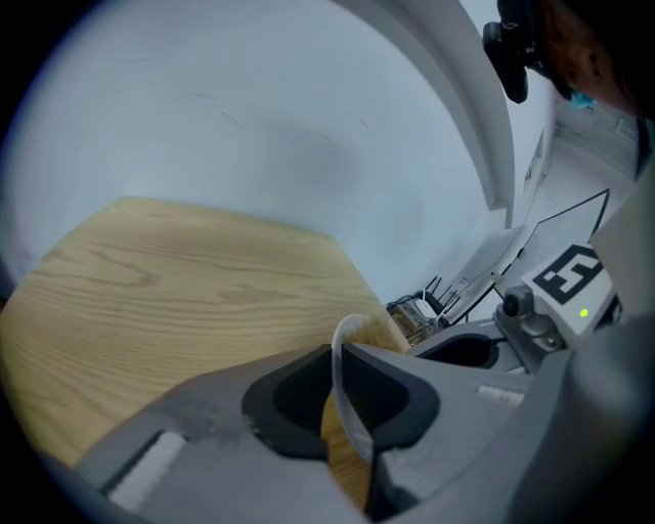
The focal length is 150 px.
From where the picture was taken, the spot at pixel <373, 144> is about 346 mm away.
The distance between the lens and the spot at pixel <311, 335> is 174 mm.
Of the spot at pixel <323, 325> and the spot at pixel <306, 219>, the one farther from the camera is the spot at pixel <306, 219>.
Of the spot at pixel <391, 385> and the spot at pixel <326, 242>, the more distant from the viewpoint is the spot at pixel <326, 242>.
